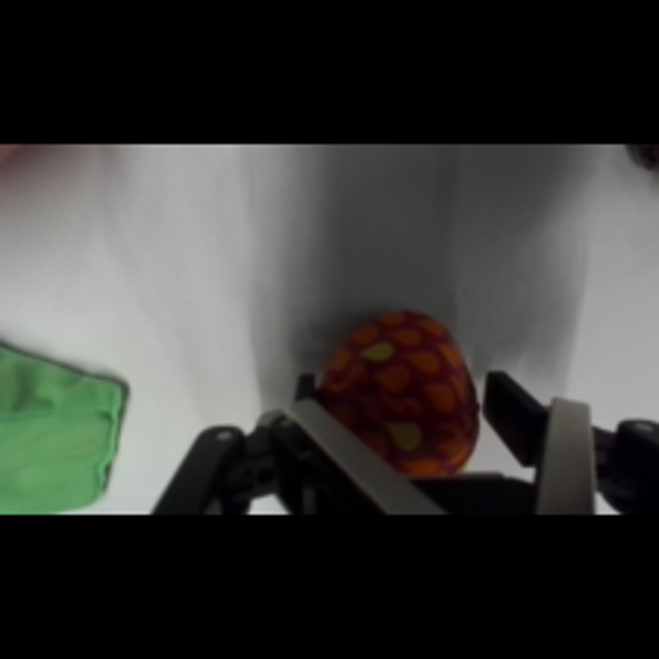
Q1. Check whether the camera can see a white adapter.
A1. No

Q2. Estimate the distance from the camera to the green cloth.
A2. 16.4 cm

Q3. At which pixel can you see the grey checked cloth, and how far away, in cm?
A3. I don't see a grey checked cloth.

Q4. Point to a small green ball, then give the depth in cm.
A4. I don't see the small green ball anywhere in the frame.

